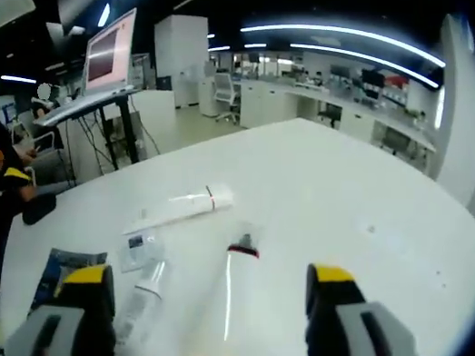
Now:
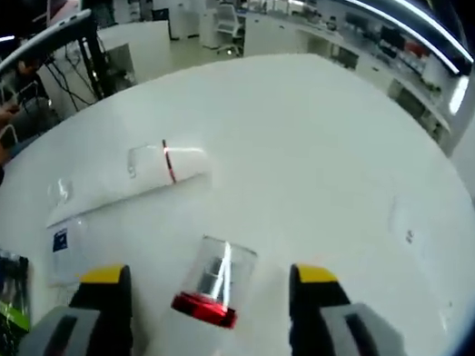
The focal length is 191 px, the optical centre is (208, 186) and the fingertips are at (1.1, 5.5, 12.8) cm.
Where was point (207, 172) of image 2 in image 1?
[234, 204]
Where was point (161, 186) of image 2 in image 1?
[205, 212]
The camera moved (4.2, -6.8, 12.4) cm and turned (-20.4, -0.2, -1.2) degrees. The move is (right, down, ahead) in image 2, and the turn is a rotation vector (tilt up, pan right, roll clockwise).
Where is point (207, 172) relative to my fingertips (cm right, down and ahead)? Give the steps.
In image 1: (234, 204)
Lens distortion: small
With the camera's turn undone = (234, 204) rotated by (20.4, 0.2, 1.2) degrees = (236, 135)
Disparity in y = 135 - 172 = -37 px
Pixels from centre = 135 - 186 = -51 px
Depth = (focal length * move down - pixels from centre * move ahead) / disparity = (191 * (-6.8) - (-51) * 12.4) / (-37) = (-1298.8 - (-632.4)) / (-37) = -666.4 / (-37) = 18.0 cm
Right of the camera = (x - centre x) * depth / focal length = (207 - 208) * 18.0 / 191 = -0.1 cm
Down from the camera = (y - centre y) * depth / focal length = (172 - 186) * 18.0 / 191 = -1.3 cm
From the fingertips = (right, down, depth) - fingertips = (-0.1, -1.3, 18.0) - (1.1, 5.5, 12.8) = (-1.2, -6.8, 5.2) cm
Between the fingers? no
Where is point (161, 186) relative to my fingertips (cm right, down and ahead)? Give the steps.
In image 1: (205, 212)
Lens distortion: small
With the camera's turn undone = (205, 212) rotated by (20.4, 0.2, 1.2) degrees = (206, 143)
Disparity in x = 206 - 161 = 45 px
Pixels from centre = 206 - 208 = -2 px
Depth = (focal length * move right - pixels from centre * move ahead) / disparity = (191 * 4.2 - (-2) * 12.4) / 45 = (802.2 - (-24.8)) / 45 = 827 / 45 = 18.4 cm
Right of the camera ~ -4.7 cm
Down from the camera ~ 0.0 cm
From the fingertips = (right, down, depth) - fingertips = (-4.7, 0.0, 18.4) - (1.1, 5.5, 12.8) = (-5.8, -5.5, 5.6) cm
Between the fingers? no
